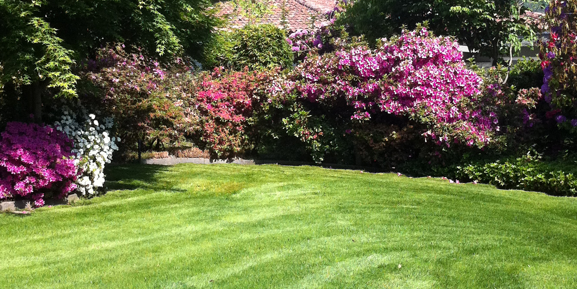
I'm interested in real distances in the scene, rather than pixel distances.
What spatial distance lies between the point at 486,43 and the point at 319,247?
1219cm

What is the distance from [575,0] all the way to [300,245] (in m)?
6.07

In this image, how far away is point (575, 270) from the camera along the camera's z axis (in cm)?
472

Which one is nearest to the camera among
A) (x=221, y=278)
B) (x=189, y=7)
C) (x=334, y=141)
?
(x=221, y=278)

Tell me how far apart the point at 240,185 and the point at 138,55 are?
9.91ft

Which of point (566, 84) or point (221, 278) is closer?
point (221, 278)

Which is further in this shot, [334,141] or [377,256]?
[334,141]

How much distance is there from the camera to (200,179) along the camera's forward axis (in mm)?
9891

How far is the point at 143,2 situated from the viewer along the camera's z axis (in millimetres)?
7160

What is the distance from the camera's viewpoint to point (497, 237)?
18.6 feet

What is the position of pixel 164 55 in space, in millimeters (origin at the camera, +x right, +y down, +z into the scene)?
(-2212, -1584, 9117)

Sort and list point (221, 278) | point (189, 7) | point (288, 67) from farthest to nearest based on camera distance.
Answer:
1. point (288, 67)
2. point (189, 7)
3. point (221, 278)

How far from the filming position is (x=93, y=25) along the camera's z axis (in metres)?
7.41

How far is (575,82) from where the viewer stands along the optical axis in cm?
812

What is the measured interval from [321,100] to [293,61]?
18.6 feet

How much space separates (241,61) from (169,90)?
13.8 feet

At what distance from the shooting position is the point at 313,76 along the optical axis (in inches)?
465

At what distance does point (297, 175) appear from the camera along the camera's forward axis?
10.5 metres

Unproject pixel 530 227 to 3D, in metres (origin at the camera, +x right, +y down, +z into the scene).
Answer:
(2.95, 1.00, 6.23)

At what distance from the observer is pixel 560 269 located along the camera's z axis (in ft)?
15.5

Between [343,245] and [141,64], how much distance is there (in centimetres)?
609

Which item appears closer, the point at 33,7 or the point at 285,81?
the point at 33,7

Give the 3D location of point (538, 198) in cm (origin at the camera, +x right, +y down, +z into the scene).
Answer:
(387, 84, 793)
